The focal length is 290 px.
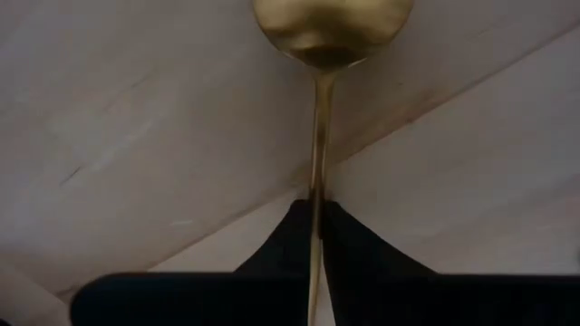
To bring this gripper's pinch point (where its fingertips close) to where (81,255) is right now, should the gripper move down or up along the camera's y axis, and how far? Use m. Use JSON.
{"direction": "down", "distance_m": 0.020}

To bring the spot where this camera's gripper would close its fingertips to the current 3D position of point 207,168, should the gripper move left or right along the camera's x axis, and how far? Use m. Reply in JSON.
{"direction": "left", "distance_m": 0.039}

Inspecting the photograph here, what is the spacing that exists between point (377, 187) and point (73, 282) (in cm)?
14.4

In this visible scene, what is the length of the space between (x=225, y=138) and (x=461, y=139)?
0.238ft

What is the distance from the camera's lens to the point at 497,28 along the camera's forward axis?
0.073 metres

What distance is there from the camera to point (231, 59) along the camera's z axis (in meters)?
0.083

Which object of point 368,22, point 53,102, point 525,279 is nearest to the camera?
point 525,279

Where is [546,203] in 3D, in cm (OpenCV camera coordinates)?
(8.3, 1.2, 9.4)

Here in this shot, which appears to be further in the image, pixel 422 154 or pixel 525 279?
pixel 422 154

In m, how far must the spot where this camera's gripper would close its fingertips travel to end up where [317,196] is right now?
0.014

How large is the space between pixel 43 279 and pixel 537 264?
0.689ft

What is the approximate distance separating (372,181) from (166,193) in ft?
0.240

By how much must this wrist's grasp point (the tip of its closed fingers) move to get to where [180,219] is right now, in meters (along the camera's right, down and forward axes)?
(-0.053, 0.002, 0.002)

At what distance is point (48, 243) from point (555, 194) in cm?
19.3

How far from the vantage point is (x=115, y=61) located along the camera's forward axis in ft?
0.283

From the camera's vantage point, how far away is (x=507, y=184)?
0.303ft

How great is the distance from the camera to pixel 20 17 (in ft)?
0.272

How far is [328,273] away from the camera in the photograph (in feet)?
0.292

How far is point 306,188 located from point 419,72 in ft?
0.161

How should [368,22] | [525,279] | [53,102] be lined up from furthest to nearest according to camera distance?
1. [53,102]
2. [368,22]
3. [525,279]

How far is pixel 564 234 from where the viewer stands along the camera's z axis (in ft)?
0.324

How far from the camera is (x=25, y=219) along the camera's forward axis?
0.392ft

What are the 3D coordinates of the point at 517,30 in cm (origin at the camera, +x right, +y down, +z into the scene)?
(5.7, -3.4, 7.3)

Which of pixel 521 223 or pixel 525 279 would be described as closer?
pixel 525 279

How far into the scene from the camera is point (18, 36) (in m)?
0.086

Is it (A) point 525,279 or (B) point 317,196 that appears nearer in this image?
(A) point 525,279

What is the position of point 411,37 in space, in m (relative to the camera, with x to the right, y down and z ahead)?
(0.031, -0.033, 0.076)
